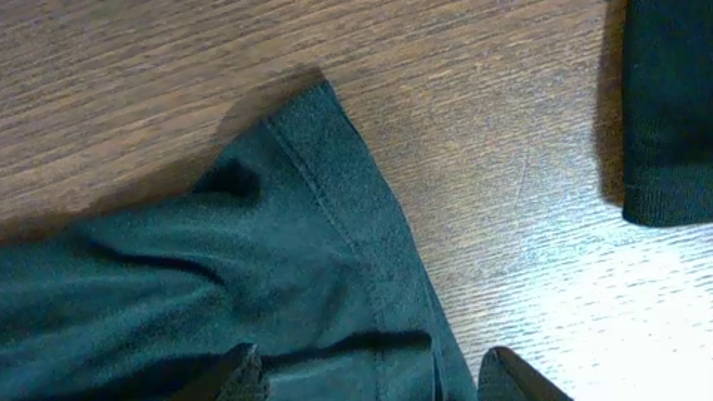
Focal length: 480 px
The spot at pixel [658, 128] appears at a camera distance of 16.1 centimeters.
The distance between the lens and the spot at pixel [584, 276] is 18.8 centimeters.
Seen from the camera, the spot at pixel [450, 12] lies at a depth of 16.6 centimeters.
Measured from the camera, the farther of the spot at pixel [34, 392] and the spot at pixel [303, 18] is the spot at pixel [34, 392].
From the viewpoint of this photo, the spot at pixel [626, 355] is 19.6 centimeters away.
The spot at pixel [278, 110] is at a depth of 17.7 centimeters.
